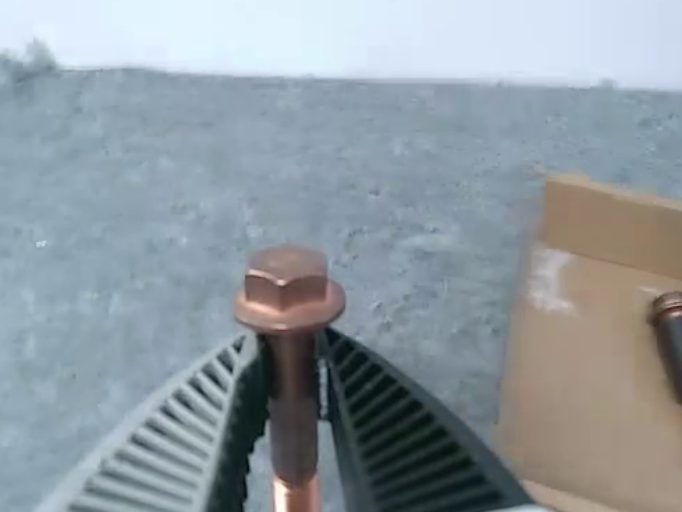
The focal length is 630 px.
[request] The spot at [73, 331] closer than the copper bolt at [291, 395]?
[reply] no
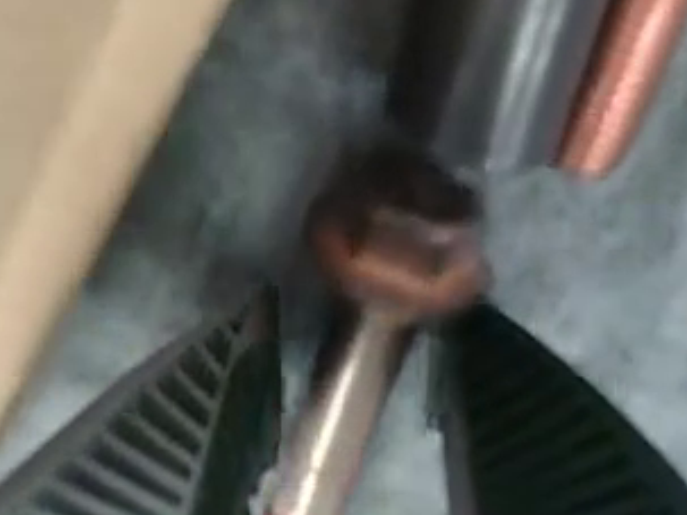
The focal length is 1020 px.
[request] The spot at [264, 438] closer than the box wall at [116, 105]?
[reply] no
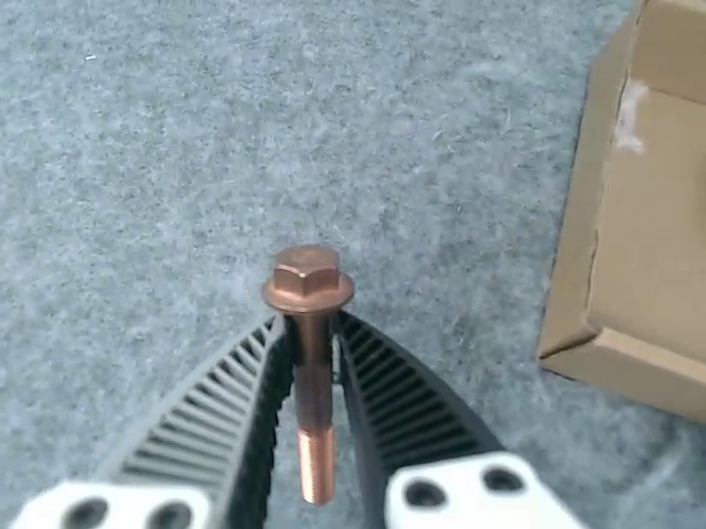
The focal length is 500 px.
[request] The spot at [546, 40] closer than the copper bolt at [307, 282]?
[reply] no
